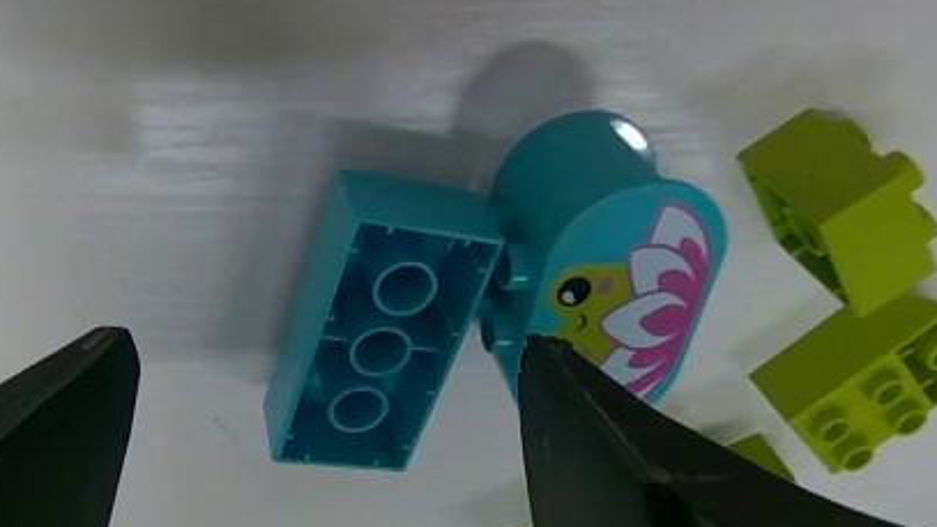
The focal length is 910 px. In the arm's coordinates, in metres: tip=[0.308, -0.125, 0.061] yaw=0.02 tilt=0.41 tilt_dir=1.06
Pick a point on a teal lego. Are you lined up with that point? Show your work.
Teal lego: at (381, 321)
Going straight down, the gripper lands at: (275, 220)
Error right in the picture ≈ 0.018 m
Error up in the picture ≈ -0.013 m
Picture right, in the arm's axes = (cos(yaw), sin(yaw)) = (cos(0.02), sin(0.02)) = (1.000, 0.020)
Picture up, in the arm's axes = (-sin(yaw), cos(yaw)) = (-0.020, 1.000)
Move = error right × picture right + error up × picture up = 0.018 × (1.000, 0.020) + (-0.013) × (-0.020, 1.000) = (0.018, -0.013) m
New position = tip + move = (0.308, -0.125) + (0.018, -0.013) = (0.326, -0.138) m
Length of the move = √(0.018² + (-0.013)²) = 0.022 m
Lined up (within 0.02 m)? 0.022 ≥ 0.02, so no
